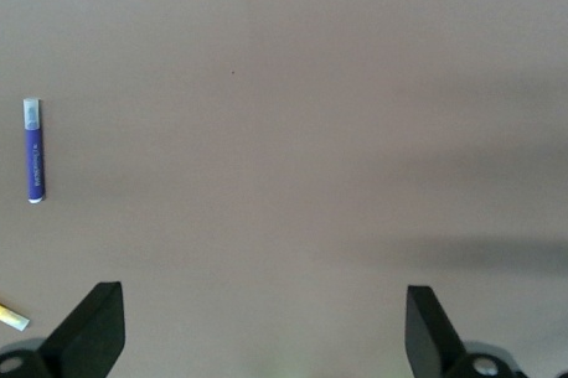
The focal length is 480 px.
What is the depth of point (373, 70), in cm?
53.5
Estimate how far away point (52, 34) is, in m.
0.539
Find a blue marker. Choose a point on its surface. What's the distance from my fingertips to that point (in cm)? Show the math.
Where the fingertips would meet: pixel (270, 298), depth ≈ 16.4 cm
Blue marker: pixel (32, 130), depth ≈ 56.6 cm
Ahead = object depth − fingertip depth = 56.6 − 16.4 = 40.2 cm
Right of the fingertips ≈ -30.8 cm
Down from the fingertips ≈ -5.1 cm
Total distance = √(ahead² + right² + down²) = √(40.2² + (-30.8)² + (-5.1)²) = 50.9 cm
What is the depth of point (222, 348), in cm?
65.4
